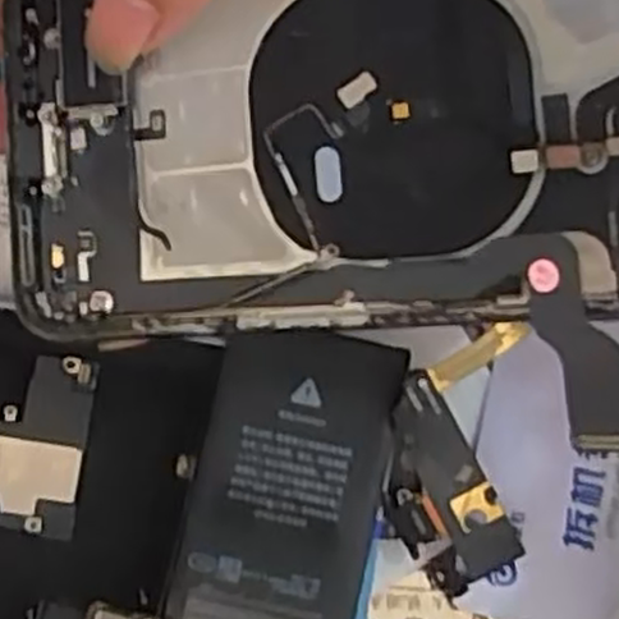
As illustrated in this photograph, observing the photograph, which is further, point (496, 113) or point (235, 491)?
point (235, 491)

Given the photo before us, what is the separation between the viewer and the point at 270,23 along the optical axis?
0.611ft

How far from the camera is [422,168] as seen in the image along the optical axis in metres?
0.18

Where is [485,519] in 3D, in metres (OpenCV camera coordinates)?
(0.039, 0.047, 0.224)

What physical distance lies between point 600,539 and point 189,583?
3.61 inches

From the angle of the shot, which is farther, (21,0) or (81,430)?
(81,430)

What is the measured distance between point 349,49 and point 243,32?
0.072ft

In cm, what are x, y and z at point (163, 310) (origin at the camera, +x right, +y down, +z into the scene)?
(-2.9, 0.0, 19.4)

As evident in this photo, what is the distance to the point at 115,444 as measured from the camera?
0.23m

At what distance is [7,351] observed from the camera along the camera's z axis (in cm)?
23.0

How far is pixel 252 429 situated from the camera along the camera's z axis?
217 millimetres

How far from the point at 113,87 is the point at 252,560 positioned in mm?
104

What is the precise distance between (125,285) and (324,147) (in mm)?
49

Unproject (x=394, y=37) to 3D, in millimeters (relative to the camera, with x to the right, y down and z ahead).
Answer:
(16, -51, 180)

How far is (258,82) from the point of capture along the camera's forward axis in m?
0.19

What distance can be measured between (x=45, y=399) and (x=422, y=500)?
0.09 metres

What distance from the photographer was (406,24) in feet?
0.59

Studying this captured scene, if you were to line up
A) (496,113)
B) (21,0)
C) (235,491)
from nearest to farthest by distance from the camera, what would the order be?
(496,113) < (21,0) < (235,491)

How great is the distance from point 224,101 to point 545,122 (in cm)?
6.2

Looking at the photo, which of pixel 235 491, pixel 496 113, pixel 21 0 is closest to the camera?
pixel 496 113

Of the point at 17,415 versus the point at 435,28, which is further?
the point at 17,415

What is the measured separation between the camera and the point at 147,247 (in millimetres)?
196

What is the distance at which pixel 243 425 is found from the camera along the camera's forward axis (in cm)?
21.7
